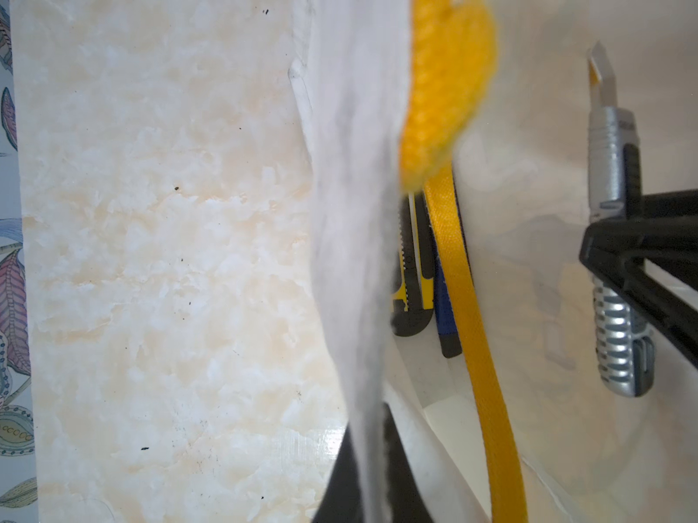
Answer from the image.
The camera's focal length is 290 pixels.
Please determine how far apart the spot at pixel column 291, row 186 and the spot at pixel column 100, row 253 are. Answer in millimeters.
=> About 195 mm
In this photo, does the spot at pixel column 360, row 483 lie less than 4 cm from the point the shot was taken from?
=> No
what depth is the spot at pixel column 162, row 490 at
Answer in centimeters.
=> About 30.0 cm
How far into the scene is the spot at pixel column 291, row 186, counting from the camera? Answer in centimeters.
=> About 27.0 cm
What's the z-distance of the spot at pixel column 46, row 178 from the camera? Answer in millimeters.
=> About 307 mm
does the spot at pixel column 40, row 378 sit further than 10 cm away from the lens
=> Yes
